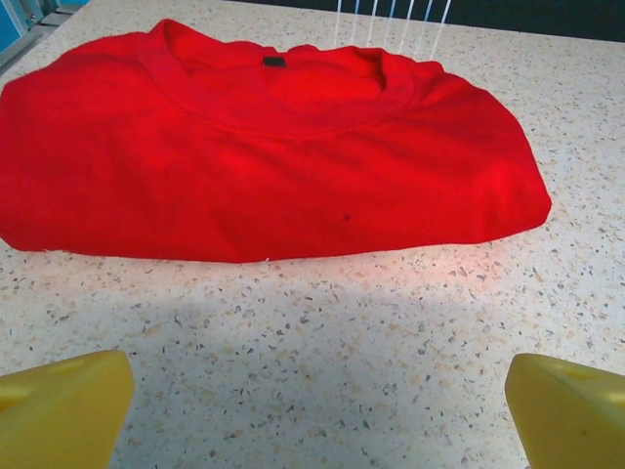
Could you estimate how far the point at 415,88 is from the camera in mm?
249

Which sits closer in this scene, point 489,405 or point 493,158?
point 489,405

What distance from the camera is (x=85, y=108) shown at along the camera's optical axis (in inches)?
7.27

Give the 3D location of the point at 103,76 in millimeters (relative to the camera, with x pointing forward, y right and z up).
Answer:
(198, -110, 83)

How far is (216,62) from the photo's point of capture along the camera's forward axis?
0.246 meters

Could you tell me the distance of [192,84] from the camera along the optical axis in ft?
0.681

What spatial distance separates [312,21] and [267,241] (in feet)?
0.958

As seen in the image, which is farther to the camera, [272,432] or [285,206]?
[285,206]

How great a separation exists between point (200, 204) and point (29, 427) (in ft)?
0.387

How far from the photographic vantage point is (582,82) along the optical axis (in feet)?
1.102

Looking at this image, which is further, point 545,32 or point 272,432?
point 545,32

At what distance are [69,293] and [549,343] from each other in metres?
0.219

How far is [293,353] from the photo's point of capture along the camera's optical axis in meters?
0.161

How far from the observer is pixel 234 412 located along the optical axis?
14.4 centimetres

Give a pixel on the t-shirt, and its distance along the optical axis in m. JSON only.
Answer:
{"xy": [264, 156], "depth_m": 0.186}

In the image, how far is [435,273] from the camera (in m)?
0.193

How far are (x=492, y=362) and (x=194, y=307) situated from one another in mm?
134

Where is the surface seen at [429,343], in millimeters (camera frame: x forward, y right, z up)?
(168, 52, -48)
